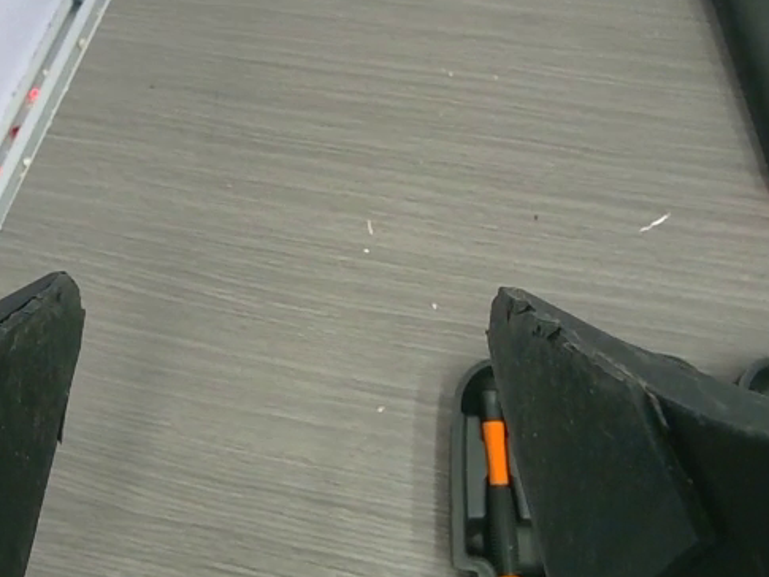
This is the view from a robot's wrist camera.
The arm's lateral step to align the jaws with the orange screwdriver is 10.5 cm to the right.
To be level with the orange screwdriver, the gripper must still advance 2.5 cm.
